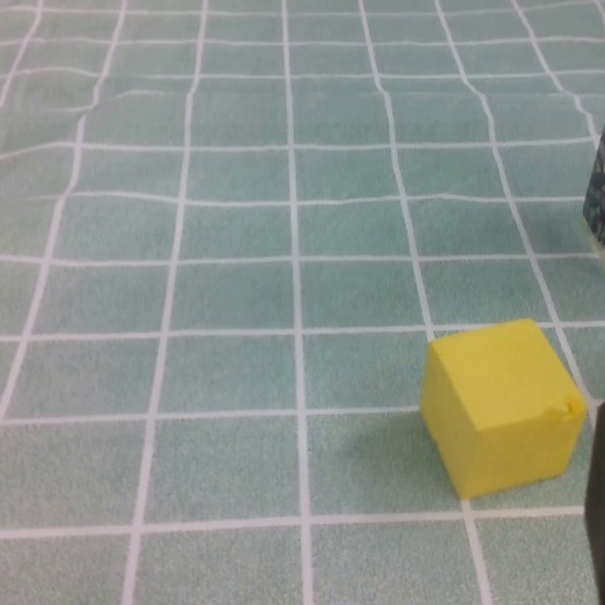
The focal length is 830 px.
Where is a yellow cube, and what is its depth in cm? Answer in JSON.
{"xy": [501, 406], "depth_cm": 22.7}
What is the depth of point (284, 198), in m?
0.357
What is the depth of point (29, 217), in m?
0.341
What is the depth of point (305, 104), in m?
0.417
